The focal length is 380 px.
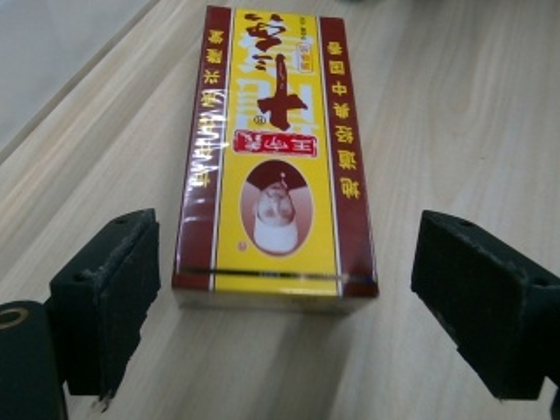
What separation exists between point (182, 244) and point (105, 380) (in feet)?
0.15

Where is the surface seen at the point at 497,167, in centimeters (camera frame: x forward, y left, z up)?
(16.9, -9.3, 1.9)

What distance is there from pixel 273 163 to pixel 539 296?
0.08m

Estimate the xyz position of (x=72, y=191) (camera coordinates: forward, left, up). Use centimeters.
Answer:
(13.5, 7.6, 0.7)

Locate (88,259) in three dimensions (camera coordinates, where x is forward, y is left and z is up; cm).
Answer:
(6.8, 3.6, -0.9)

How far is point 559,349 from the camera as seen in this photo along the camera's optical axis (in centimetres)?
6.9

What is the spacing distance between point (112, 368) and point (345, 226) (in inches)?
2.93

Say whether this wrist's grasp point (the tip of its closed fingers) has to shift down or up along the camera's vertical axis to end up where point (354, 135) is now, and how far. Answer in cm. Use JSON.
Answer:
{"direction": "up", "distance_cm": 3.3}

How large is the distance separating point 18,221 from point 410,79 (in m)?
0.18

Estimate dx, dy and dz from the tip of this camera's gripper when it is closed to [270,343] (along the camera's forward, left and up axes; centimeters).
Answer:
(0.8, 0.5, -3.6)

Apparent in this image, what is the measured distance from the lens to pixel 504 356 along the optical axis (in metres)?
0.07

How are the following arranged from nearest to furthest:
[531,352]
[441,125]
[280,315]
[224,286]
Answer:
[531,352], [224,286], [280,315], [441,125]

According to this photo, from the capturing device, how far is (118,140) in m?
0.15

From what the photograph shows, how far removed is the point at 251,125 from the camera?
5.09 inches

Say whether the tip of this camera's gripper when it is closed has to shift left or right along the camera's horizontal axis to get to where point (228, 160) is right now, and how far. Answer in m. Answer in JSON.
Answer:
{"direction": "left", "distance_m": 0.018}

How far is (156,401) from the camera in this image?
0.11m

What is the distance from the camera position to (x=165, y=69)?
0.17m

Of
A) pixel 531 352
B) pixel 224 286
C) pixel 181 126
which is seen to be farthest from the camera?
pixel 181 126

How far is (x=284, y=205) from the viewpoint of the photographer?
0.12 m

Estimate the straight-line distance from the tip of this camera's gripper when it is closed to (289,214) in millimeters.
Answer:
7

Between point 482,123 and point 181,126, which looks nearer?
point 181,126

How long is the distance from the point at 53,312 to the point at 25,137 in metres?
0.11

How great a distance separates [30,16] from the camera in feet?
0.37

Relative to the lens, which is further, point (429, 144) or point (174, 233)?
point (429, 144)

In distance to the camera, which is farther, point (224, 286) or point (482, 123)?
point (482, 123)

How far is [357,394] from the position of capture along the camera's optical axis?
4.69 inches

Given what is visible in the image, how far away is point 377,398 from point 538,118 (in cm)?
15.2
